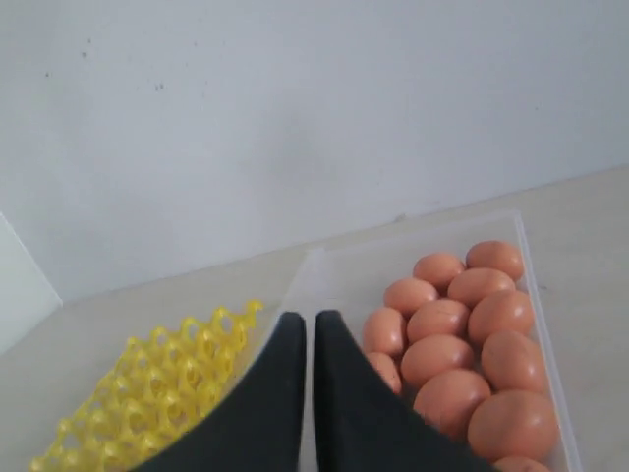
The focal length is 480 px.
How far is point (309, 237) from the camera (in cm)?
79.3
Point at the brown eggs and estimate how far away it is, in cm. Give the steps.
Position in the image: (442, 339)
Edge pixels: (400, 371), (468, 345)
Size in pixels = sqrt((468 - 400)**2 + (371 - 345)**2) = 73 px
True size ~ 5.9 cm
Depth = focal length * true size / size in pixels = 480 * 5.9 / 73 = 38.8 cm
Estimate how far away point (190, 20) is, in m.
0.68
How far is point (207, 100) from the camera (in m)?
0.73
